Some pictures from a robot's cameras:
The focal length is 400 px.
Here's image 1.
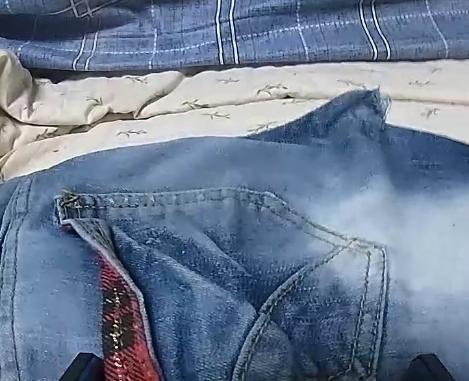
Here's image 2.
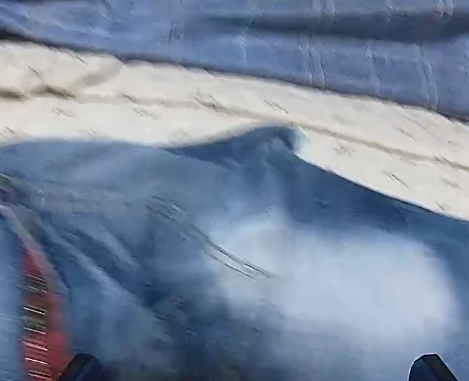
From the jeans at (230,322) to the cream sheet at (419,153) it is 30.1 cm.
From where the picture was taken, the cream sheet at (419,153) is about 37.5 cm away.
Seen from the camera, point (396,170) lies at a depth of 34.4 cm.
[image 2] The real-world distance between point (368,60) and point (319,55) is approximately 6.4 cm.
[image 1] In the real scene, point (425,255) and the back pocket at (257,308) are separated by 8.1 cm, point to point.
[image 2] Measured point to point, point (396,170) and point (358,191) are 9.8 cm apart.
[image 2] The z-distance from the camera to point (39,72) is 34.4 cm.
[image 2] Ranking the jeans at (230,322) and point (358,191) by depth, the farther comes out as point (358,191).
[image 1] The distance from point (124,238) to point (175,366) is 5.6 cm.
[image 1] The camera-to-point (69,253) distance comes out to 14.2 cm.
